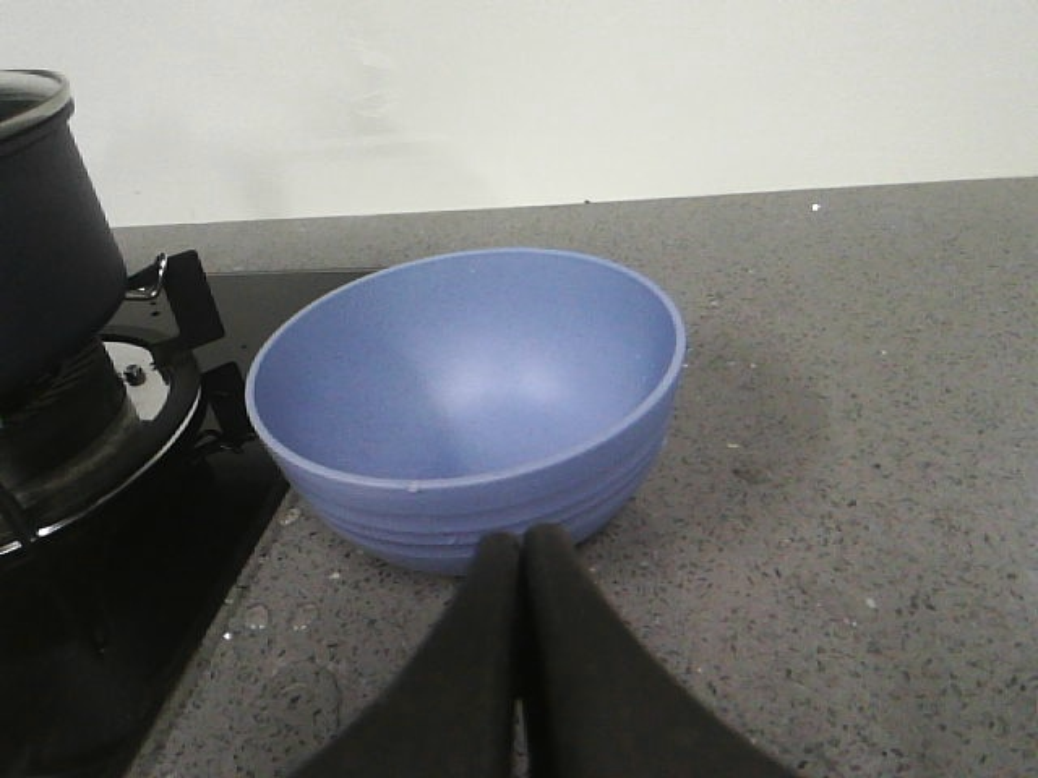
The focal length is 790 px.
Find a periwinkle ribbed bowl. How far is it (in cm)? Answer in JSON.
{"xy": [456, 397], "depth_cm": 34.5}
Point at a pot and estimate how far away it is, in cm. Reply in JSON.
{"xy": [62, 271], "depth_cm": 30.6}
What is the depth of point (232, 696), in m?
0.250
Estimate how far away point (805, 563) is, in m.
0.268
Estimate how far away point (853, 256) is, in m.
0.443
